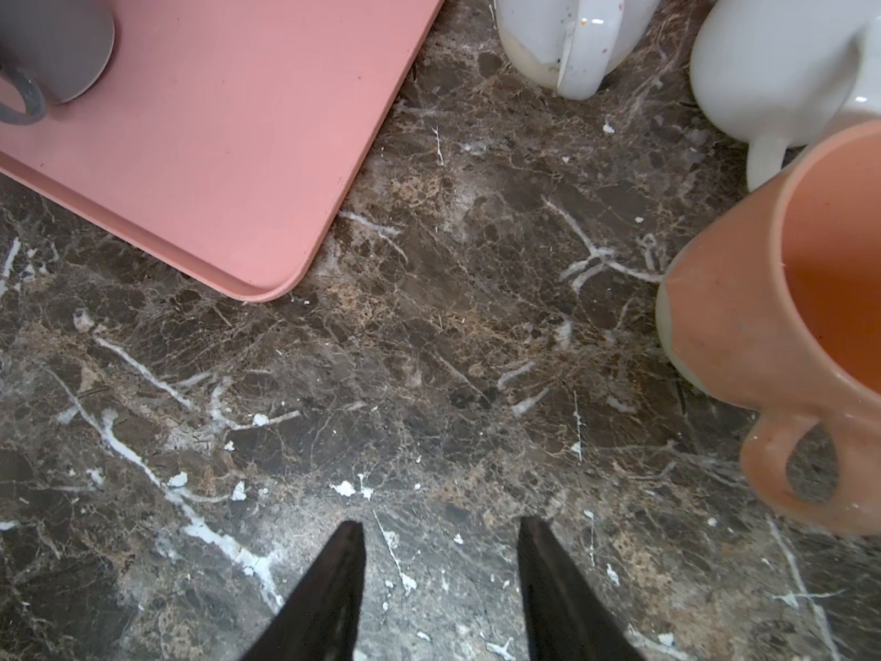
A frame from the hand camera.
To grab the orange mug at (855, 235), should the gripper move toward the right or left side of the image?
Answer: right
If this image were displayed normally, would the orange mug at (855, 235) show up on the right or left half?
Answer: right
Pushing the white mug at (800, 67) from its right side in the image, would it travel toward the middle or the edge of the photo?
Answer: the middle
